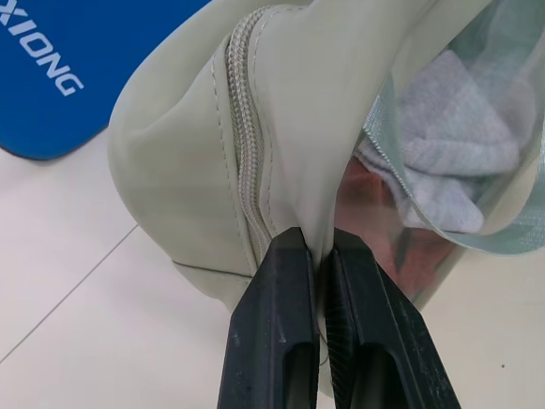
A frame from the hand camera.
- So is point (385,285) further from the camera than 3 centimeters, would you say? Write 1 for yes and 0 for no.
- 1
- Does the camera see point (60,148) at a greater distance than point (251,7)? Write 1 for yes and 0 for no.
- 1
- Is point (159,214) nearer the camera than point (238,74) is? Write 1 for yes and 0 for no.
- 0
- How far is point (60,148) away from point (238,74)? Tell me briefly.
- The distance is about 28.7 centimeters.
